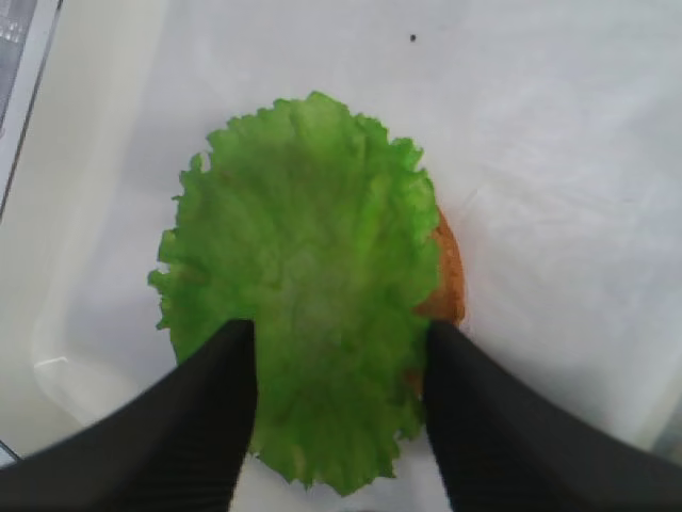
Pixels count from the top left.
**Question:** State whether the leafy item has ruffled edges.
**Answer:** Yes

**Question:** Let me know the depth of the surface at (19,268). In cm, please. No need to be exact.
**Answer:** 22 cm

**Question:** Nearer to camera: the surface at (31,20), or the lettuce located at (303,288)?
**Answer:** the lettuce located at (303,288)

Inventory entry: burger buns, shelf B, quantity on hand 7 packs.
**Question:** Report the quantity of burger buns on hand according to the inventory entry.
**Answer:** 7 packs

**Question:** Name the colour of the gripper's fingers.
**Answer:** Black

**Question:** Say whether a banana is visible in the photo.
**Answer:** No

